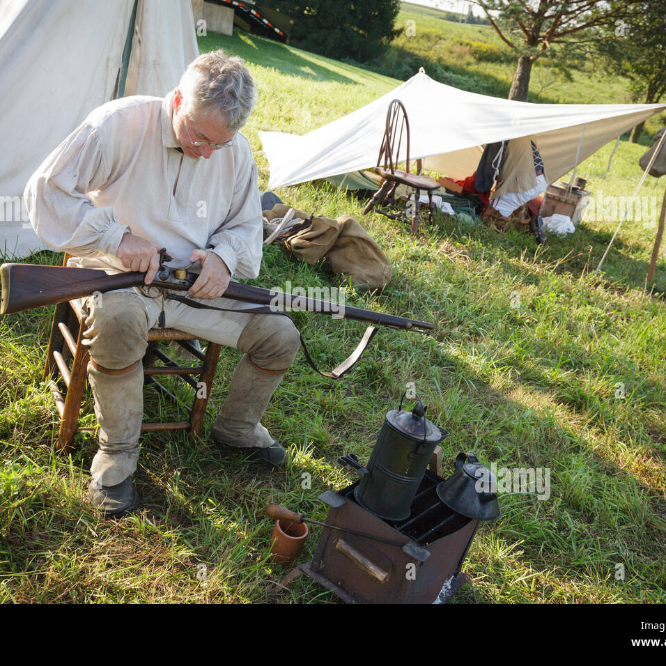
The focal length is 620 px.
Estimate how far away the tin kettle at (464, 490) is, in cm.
225.0
